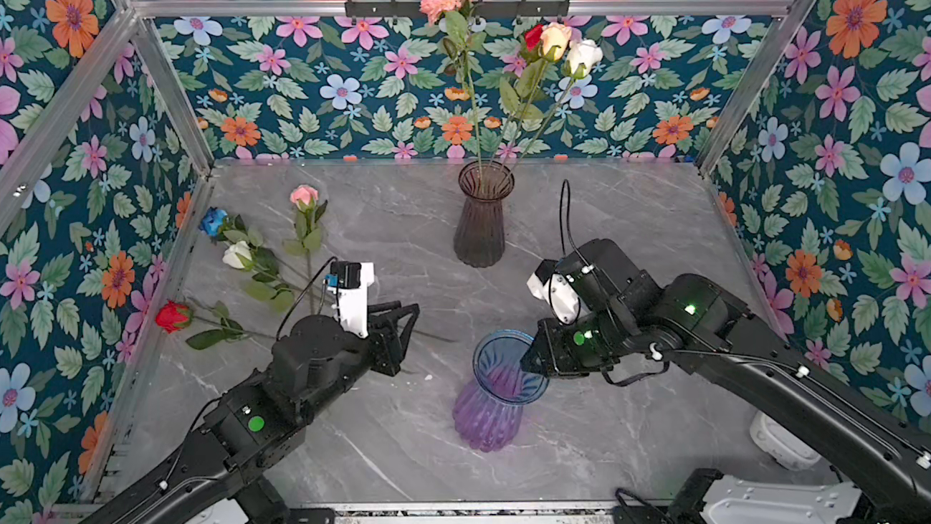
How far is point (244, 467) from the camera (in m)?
0.499
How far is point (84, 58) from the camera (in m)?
0.836
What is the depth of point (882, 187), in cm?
79.2
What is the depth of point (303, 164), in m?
1.239
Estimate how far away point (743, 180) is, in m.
1.137
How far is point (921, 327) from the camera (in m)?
0.737
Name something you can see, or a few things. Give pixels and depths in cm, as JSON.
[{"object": "small pink rose stem", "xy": [307, 240], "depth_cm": 106.6}, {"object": "blue rose stem", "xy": [215, 223], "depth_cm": 105.8}]
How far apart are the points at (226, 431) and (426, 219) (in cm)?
65.3
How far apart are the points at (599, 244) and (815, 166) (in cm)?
63.1
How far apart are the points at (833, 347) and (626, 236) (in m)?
0.389
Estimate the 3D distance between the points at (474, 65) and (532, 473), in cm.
75.0
